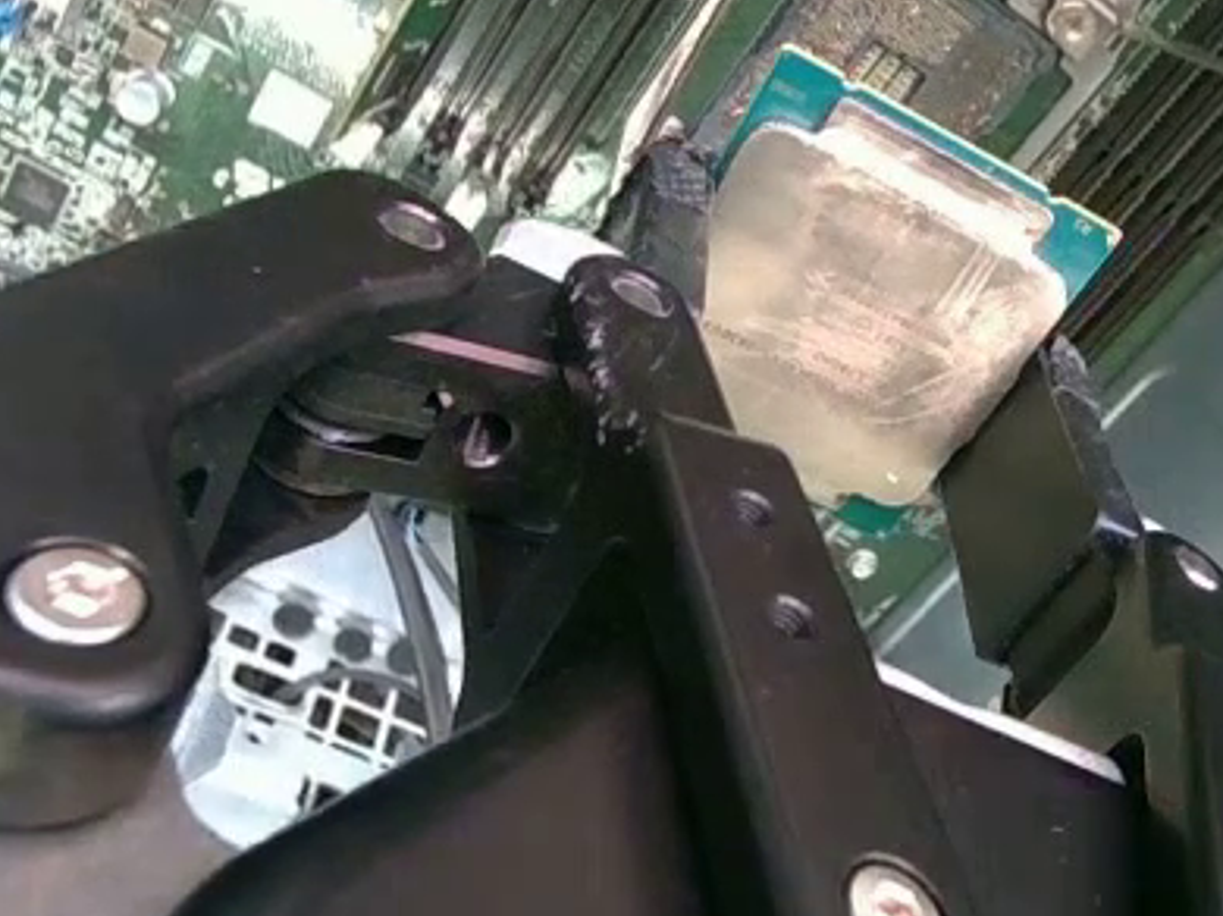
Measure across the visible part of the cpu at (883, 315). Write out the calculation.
Real span ≈ 4.2 cm
Edge pixels: (709, 215), (1008, 387)
Span in pixels = sqrt((1008 - 709)^2 + (387 - 215)^2) = 345 px
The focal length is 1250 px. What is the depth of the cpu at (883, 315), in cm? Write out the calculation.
Distance = focal length * real span / span in pixels = 1250 * 4.2 / 345 = 15.2 cm
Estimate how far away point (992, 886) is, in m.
0.076
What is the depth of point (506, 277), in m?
0.116
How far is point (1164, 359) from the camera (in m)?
0.284
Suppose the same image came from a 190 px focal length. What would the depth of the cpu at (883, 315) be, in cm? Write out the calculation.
Distance = focal length * real span / span in pixels = 190 * 4.2 / 345 = 2.3 cm
